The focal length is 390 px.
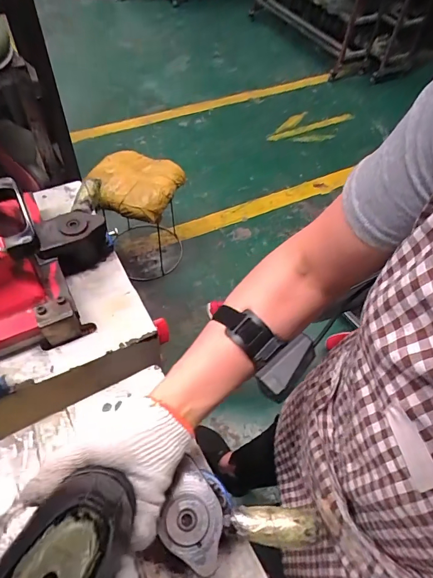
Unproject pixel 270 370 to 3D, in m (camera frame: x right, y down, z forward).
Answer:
(0.053, 0.080, 0.385)

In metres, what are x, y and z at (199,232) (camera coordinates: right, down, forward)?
(-0.091, -0.302, 2.077)

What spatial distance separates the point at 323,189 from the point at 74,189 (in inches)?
76.85

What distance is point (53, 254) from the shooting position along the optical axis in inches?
23.90

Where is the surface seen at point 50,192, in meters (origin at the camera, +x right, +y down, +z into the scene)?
(-0.328, -0.192, 0.770)

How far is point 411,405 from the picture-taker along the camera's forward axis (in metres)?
0.278

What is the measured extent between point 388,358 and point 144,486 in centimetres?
24.1

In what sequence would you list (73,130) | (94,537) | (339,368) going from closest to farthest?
(94,537)
(339,368)
(73,130)

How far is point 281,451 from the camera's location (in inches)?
27.80

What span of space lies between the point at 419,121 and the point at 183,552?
423mm

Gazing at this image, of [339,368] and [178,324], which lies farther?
[178,324]

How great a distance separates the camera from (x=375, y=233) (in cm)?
32.3

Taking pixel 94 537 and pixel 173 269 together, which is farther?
pixel 173 269

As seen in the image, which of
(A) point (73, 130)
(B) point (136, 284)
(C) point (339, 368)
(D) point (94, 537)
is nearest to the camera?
(D) point (94, 537)

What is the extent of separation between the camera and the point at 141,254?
6.368 ft

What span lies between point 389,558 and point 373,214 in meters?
0.318

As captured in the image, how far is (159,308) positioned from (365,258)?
4.253 feet

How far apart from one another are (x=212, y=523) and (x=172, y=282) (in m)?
1.448

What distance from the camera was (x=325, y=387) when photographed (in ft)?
1.594

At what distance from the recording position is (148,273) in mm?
1800

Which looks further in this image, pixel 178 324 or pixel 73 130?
pixel 73 130

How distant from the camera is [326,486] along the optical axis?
43.0 centimetres

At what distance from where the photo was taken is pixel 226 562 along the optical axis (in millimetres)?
426
